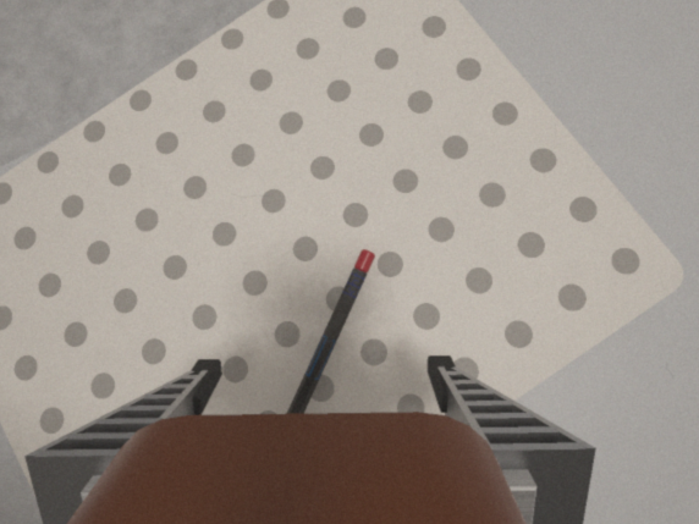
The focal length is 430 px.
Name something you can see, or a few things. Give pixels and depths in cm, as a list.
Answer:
- pencil [331, 332]: 23.9 cm

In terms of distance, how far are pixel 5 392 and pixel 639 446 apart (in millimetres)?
358

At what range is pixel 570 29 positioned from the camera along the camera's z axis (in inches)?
10.31

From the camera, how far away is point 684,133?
248 millimetres

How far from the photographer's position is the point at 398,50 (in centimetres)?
26.8

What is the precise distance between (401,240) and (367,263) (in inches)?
1.02

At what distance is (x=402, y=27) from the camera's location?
270 millimetres

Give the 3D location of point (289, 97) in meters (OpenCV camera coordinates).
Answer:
(-0.038, -0.103, 0.270)

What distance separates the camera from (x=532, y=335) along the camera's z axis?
0.781 ft

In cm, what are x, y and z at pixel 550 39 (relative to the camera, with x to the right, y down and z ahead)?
(12.2, -13.5, 26.2)

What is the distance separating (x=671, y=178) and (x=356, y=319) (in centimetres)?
19.5

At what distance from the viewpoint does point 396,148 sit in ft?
0.851

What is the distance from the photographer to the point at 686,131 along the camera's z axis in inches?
9.76

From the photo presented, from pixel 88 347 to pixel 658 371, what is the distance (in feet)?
1.052

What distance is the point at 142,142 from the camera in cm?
27.4
